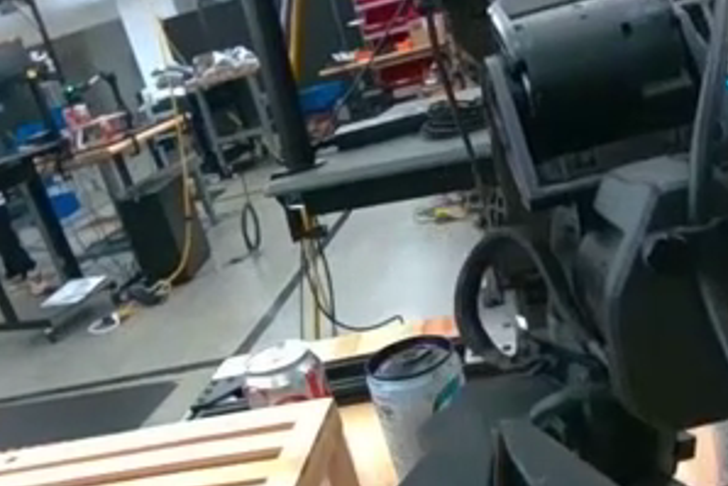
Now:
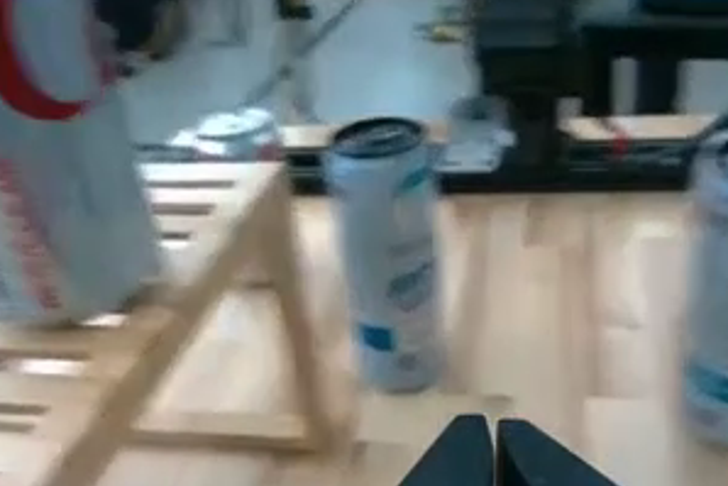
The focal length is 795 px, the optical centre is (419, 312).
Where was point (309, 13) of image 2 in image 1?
[321, 231]
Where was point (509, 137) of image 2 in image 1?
[522, 321]
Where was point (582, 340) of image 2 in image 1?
out of view
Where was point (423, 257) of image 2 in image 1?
hidden
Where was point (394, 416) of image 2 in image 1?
out of view
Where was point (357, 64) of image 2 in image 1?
[368, 257]
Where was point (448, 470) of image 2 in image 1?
on the gripper
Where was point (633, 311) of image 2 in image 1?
hidden
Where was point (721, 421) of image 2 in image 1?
out of view
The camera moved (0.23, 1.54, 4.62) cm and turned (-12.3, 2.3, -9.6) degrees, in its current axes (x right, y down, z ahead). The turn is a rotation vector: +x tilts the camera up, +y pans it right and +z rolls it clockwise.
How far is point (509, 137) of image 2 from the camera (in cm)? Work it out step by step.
Match in image 1: (522, 321)
Lens distortion: small
Without the rotation = (522, 321) rotated by (12.3, -2.3, 9.6) degrees = (503, 164)
Shift in y = 164 - 137 = 27 px
Pixels from centre = 164 - 312 = -148 px
Depth = (focal length × move down - pixels from centre × move ahead) / shift = (795 × 1.54 - (-148) × 4.62) / 27 = (1224.3 - (-683.76)) / 27 = 1908.06 / 27 = 70.7 cm
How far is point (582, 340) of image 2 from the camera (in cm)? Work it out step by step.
Match in image 1: out of view, so can't triangulate
Estimated depth ≈ 51.9 cm
